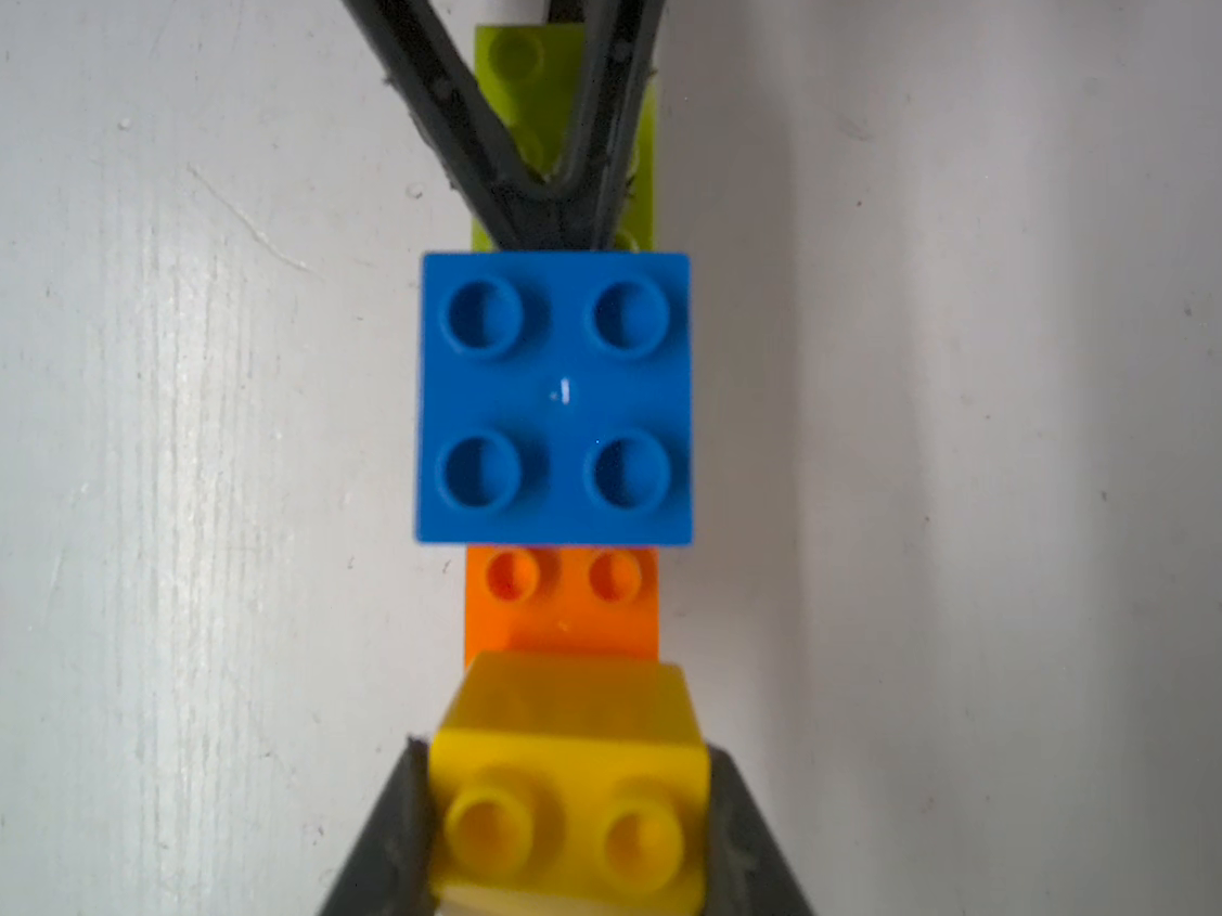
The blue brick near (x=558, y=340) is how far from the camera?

Around 8.2 centimeters.

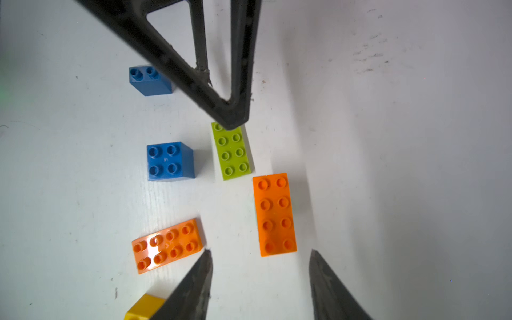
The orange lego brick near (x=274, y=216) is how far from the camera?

Around 15.8 centimeters.

